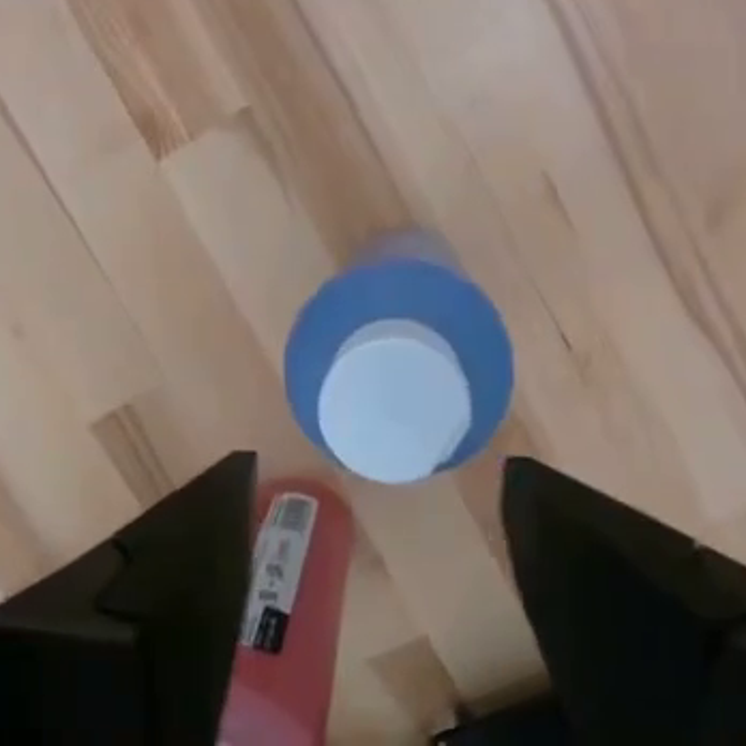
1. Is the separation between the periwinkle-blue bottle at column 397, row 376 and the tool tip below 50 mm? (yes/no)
yes
